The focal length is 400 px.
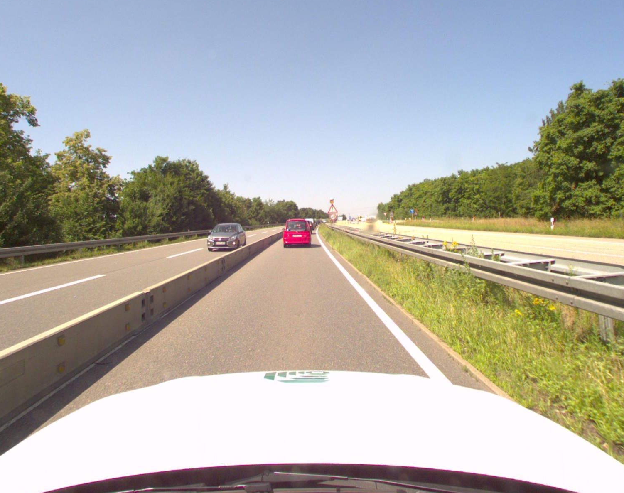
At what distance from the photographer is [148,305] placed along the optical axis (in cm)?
603

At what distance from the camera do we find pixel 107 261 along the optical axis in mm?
16451

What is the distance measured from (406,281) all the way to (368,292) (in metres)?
1.06

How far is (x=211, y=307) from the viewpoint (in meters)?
7.26

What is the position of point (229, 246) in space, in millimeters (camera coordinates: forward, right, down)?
(21871, -4612, -24)

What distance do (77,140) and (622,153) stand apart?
40.4 meters

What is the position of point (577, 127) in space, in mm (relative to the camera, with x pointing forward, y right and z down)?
(31441, 20148, -9030)

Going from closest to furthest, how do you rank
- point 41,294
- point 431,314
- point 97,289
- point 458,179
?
1. point 431,314
2. point 41,294
3. point 97,289
4. point 458,179

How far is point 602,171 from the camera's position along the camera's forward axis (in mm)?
30440

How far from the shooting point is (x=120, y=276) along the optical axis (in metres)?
11.7

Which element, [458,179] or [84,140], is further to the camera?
[458,179]

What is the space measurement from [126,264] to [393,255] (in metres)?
9.86

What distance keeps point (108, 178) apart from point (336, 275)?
88.4ft

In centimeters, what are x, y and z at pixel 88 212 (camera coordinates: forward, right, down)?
(2789, -1611, -246)

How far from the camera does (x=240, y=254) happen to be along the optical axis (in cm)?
1519

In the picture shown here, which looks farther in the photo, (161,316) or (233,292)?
(233,292)

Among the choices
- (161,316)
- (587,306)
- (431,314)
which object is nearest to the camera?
(587,306)

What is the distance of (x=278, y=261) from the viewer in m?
15.4

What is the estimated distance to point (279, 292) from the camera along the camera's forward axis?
8.77 m

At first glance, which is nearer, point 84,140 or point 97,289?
point 97,289

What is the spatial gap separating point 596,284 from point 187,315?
18.2 feet

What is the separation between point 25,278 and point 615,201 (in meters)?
35.6

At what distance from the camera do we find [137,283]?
403 inches
